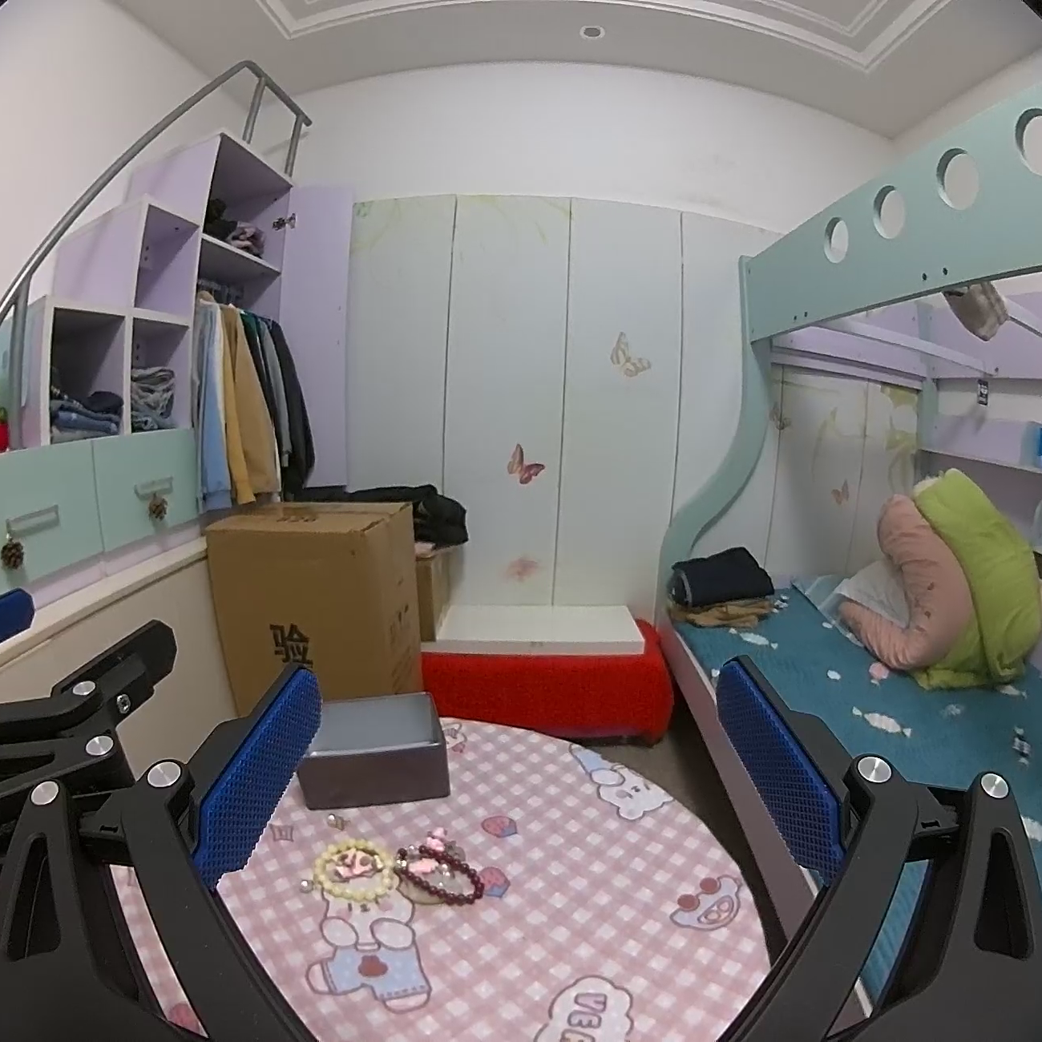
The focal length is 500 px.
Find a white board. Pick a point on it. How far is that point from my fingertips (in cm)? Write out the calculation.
Where the fingertips would meet: pixel (517, 670), depth ≈ 12.9 cm
White board: pixel (506, 353), depth ≈ 158.7 cm
Ahead = object depth − fingertip depth = 158.7 − 12.9 = 145.8 cm
Right of the fingertips ≈ -2.4 cm
Down from the fingertips ≈ -64.3 cm
Distance = √(ahead² + right² + down²) = √(145.8² + (-2.4)² + (-64.3)²) = 159.4 cm
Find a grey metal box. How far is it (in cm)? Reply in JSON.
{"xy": [394, 733], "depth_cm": 46.2}
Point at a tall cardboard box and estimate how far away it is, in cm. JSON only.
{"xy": [314, 583], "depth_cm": 100.3}
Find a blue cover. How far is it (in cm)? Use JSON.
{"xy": [884, 710], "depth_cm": 90.7}
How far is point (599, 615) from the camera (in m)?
1.68
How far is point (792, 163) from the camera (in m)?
1.35
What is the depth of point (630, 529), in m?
1.71
